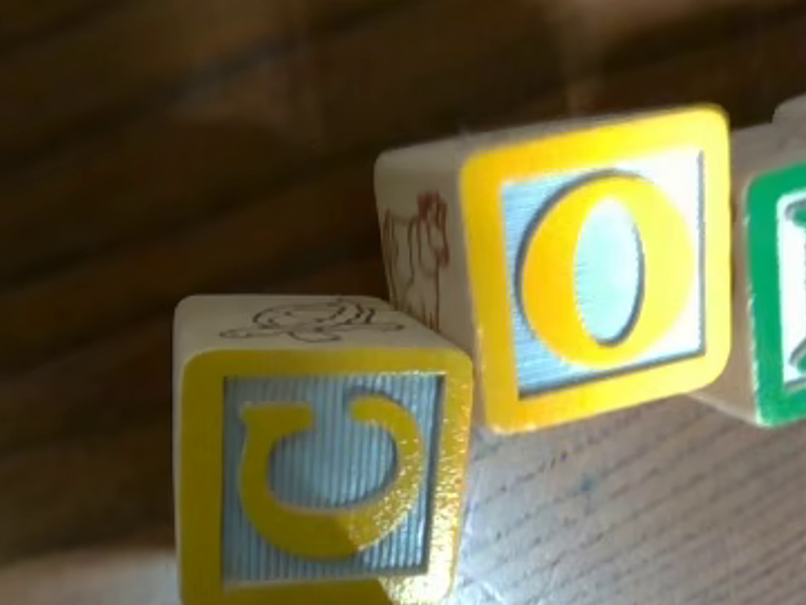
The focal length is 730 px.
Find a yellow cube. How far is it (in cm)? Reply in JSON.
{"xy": [321, 386], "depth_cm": 7.2}
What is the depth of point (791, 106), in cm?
10.5
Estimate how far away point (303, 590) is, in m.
0.077
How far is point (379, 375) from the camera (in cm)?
7.3
